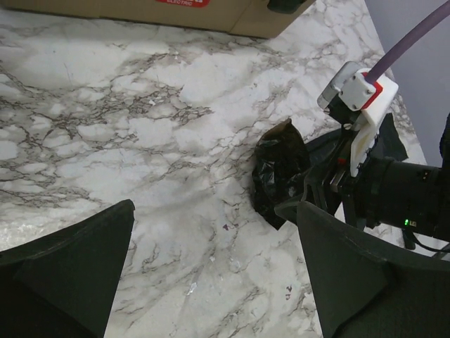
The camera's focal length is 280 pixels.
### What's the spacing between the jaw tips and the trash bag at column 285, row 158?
265 mm

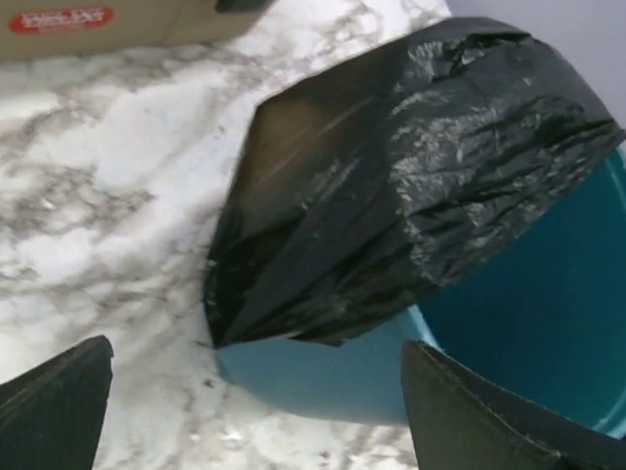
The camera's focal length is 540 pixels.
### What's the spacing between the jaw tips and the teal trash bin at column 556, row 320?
318 mm

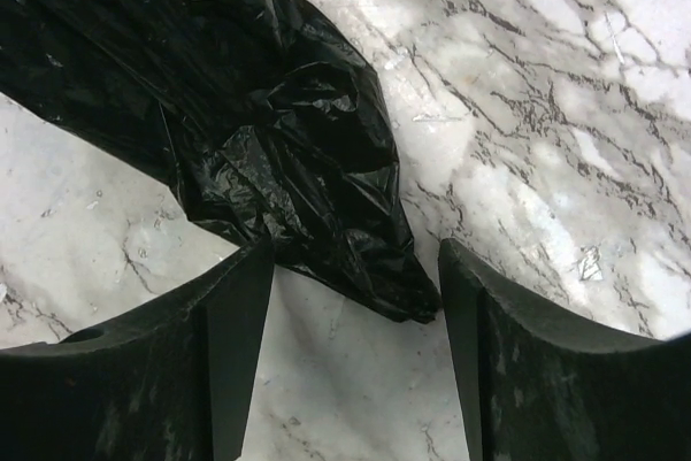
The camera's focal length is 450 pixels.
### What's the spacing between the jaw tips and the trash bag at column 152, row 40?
84 mm

